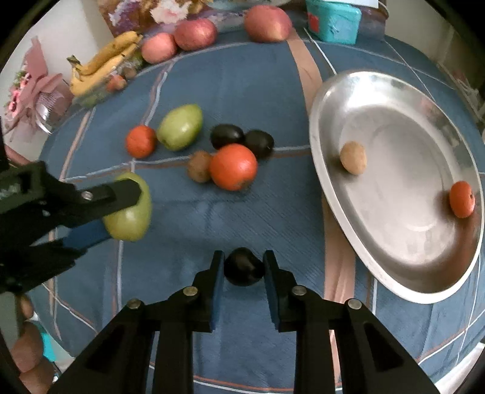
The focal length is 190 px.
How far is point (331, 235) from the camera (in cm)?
13.0
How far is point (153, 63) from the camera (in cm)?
25.1
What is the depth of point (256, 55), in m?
0.196
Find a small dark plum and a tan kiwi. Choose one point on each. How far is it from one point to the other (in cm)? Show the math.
Small dark plum: at (243, 270), depth ≈ 11.4 cm
Tan kiwi: at (353, 158), depth ≈ 12.3 cm
Difference in the image plane ≈ 11.7 cm
Depth difference = 12.3 − 11.4 = 0.9 cm
Distance = √(difference in the image plane² + depth difference²) = √(11.7² + 0.9²) = 11.7 cm
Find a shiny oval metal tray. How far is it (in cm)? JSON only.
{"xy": [333, 194], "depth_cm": 10.6}
